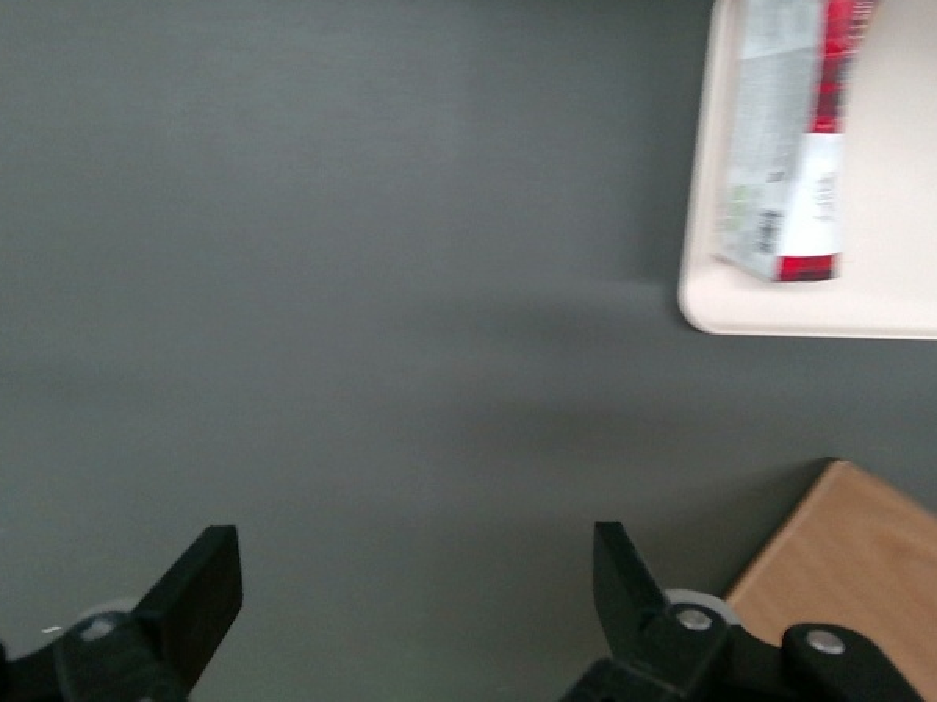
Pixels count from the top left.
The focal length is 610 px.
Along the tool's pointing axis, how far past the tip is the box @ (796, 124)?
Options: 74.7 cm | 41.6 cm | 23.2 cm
23.2 cm
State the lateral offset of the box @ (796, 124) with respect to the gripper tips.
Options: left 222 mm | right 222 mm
right 222 mm
